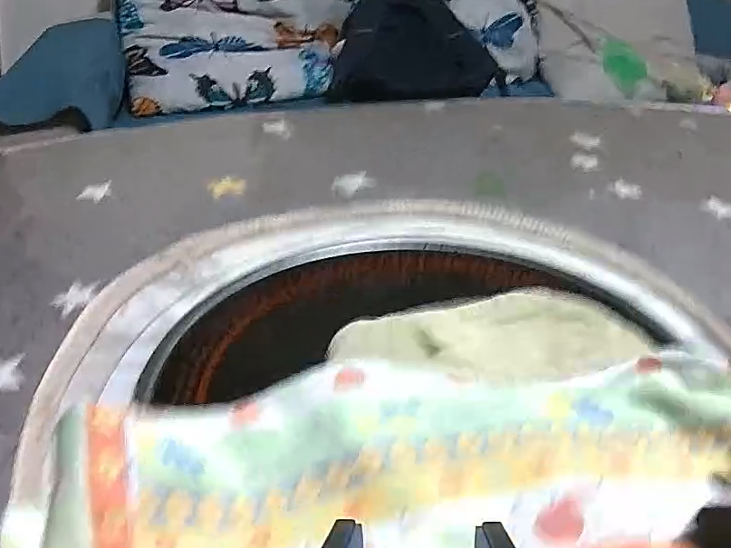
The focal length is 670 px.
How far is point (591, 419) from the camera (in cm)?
22.1
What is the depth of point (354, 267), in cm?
32.4
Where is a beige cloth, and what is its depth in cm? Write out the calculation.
Location: (539, 334)
Endpoints: (328, 354), (634, 326)
Size in pixels = √((634 - 328)² + (354 - 326)²) = 307 px
Real size ≈ 12.9 cm
Distance from the camera = focal length × real size / size in pixels = 670 × 12.9 / 307 = 28.2 cm
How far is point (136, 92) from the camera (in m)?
1.392
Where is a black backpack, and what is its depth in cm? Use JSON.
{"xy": [408, 48], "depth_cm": 146.5}
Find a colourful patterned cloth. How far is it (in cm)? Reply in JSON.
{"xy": [599, 469], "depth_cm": 20.7}
